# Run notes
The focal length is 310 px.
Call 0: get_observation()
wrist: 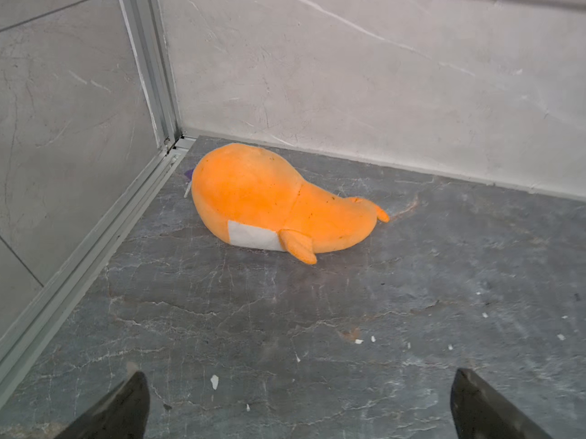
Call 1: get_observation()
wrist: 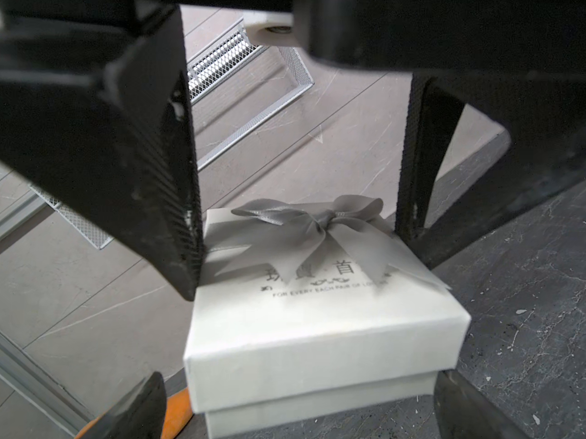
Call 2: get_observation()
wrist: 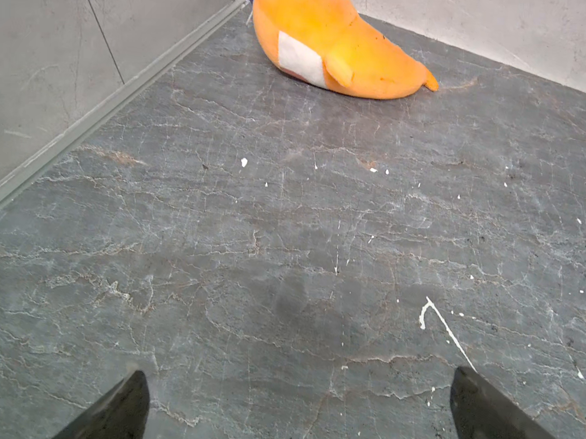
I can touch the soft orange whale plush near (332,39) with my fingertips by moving 33 millimeters to the right, 102 millimeters up and 293 millimeters forward.
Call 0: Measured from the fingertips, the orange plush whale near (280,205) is 212 millimeters away.
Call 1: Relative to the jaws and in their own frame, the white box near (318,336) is 5 millimeters to the right, 28 millimeters up and 6 millimeters back.
